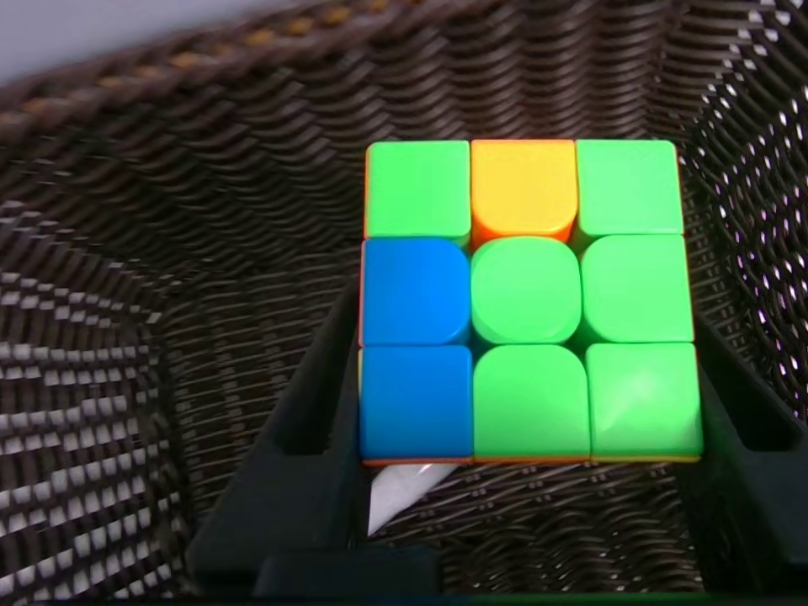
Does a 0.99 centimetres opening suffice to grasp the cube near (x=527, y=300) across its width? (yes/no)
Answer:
No.
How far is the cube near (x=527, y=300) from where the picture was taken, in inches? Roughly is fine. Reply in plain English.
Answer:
The camera sees the cube near (x=527, y=300) at a depth of 4 inches.
